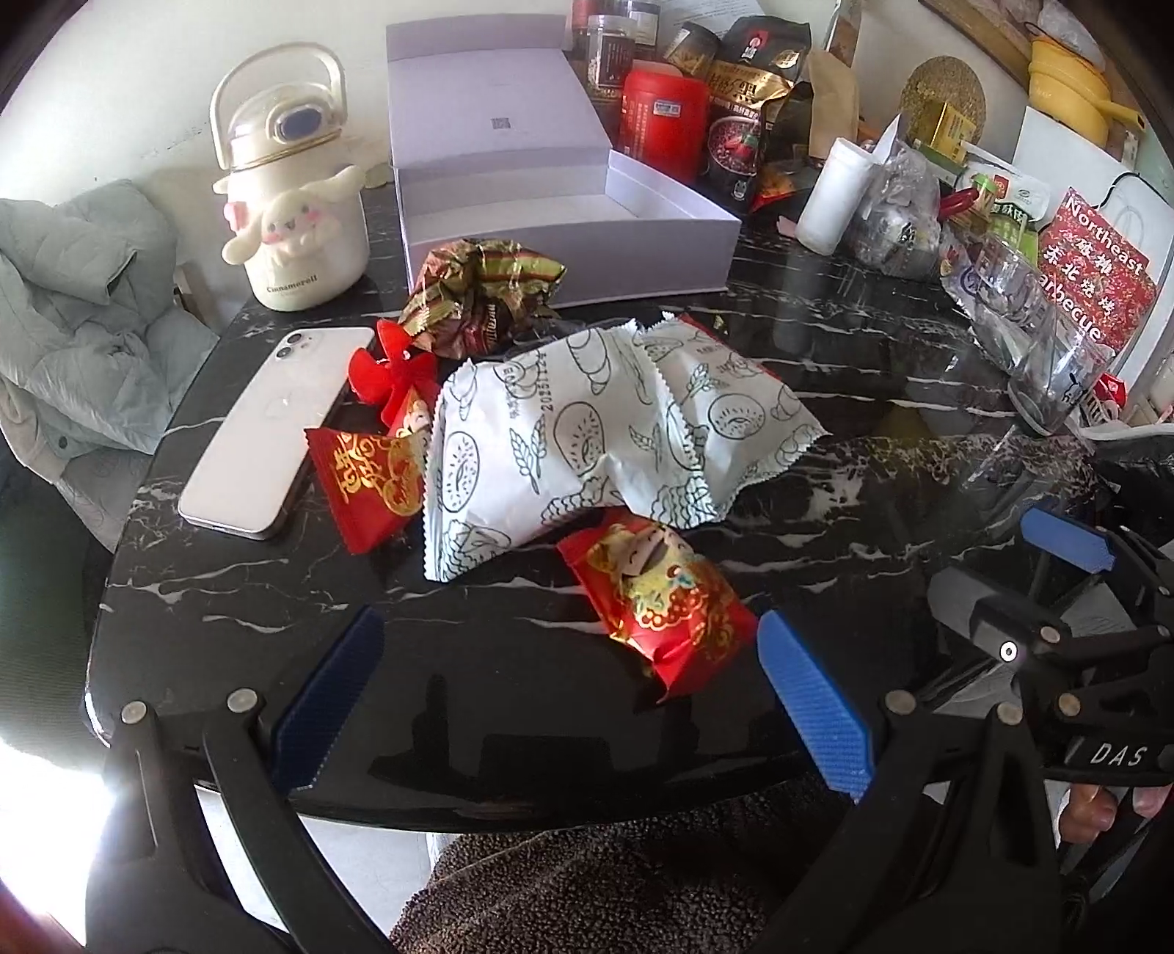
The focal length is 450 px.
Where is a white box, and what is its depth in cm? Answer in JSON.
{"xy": [499, 140], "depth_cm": 35.5}
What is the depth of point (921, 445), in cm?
22.3
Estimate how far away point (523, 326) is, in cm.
23.8
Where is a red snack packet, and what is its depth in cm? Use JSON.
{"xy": [662, 601], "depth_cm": 13.4}
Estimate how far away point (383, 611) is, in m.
0.151
